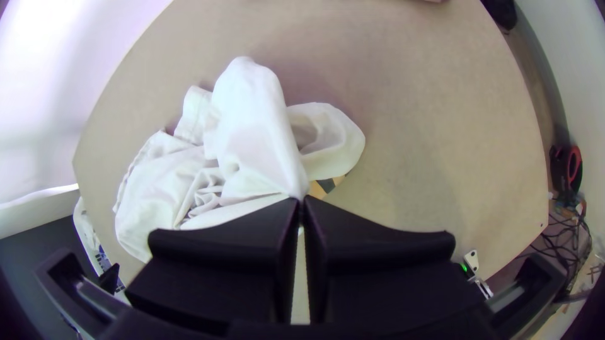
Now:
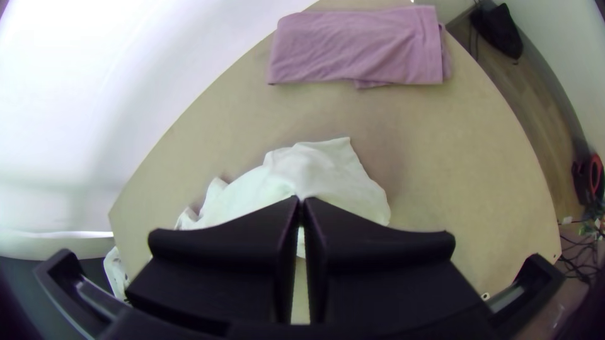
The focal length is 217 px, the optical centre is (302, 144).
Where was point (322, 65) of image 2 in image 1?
out of view
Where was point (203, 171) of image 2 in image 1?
[159, 91]
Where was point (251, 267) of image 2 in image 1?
on the gripper
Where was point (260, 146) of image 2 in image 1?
[221, 55]
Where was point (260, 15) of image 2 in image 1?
out of view
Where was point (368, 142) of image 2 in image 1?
[350, 50]
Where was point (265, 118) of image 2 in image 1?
[229, 24]
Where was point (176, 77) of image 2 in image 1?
out of view
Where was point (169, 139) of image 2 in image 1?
[127, 63]
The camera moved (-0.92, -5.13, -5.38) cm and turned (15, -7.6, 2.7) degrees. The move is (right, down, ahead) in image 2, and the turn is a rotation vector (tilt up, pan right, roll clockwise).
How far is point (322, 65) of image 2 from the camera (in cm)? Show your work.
Match in image 1: out of view, so can't triangulate
Depth ~ 34.1 cm
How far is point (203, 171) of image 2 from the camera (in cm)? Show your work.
Match in image 1: (159, 91)
Lens distortion: too large to triangulate
Depth ~ 41.6 cm
